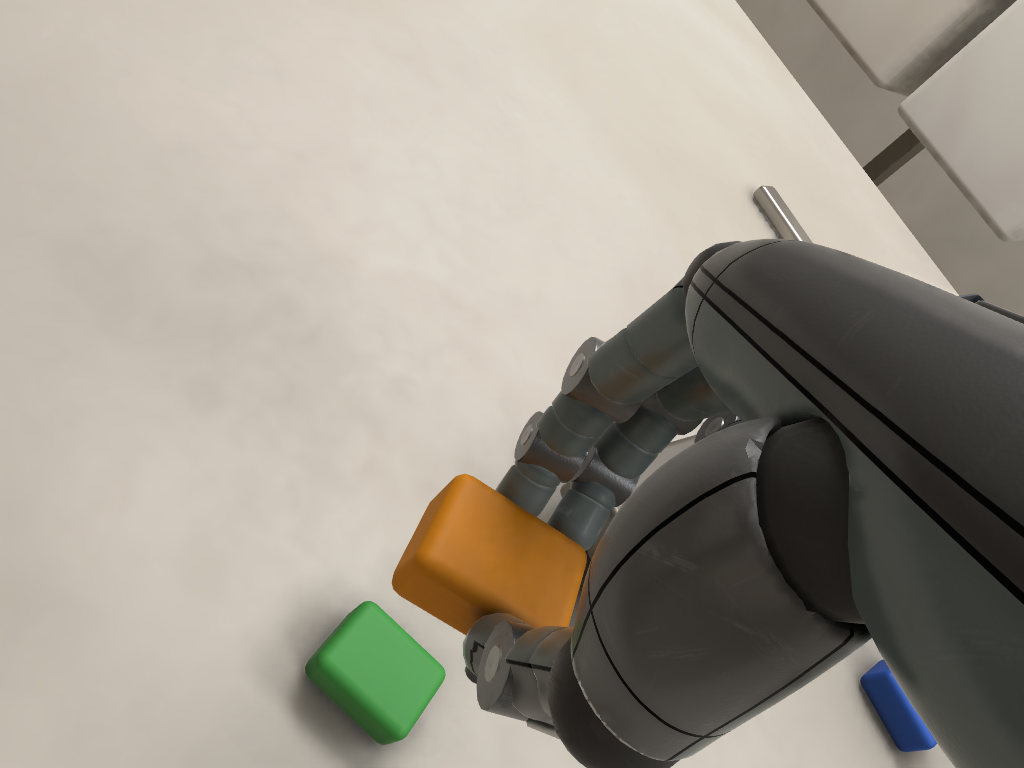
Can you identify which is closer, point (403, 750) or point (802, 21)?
point (403, 750)

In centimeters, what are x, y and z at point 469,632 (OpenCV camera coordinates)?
(-1.1, 6.7, 18.1)

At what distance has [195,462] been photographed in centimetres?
31.1

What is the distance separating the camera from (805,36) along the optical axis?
9.653 ft

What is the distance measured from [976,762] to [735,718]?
0.133ft

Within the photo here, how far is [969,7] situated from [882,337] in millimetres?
1516

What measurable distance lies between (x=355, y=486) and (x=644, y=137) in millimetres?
533

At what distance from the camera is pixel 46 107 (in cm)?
36.8

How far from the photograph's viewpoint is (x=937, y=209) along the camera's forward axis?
103.78 inches

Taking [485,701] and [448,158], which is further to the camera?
[448,158]

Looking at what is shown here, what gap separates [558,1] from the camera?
2.568ft

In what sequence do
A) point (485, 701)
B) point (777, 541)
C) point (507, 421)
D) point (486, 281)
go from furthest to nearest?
point (486, 281), point (507, 421), point (485, 701), point (777, 541)

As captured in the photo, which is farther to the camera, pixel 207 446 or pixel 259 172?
pixel 259 172

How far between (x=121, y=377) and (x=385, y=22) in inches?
16.26

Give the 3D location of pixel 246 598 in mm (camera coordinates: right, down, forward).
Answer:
(-116, 93, 293)

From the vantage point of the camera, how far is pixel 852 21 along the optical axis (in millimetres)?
1343

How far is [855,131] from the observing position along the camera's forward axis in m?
2.833

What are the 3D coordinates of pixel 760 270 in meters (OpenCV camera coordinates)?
(0.043, -0.019, 0.115)

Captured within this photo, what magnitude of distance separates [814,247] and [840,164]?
3.336ft

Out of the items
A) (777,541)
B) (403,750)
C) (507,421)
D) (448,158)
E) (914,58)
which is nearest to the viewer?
(777,541)

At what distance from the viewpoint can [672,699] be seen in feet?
0.315

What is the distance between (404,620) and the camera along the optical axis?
1.057 feet
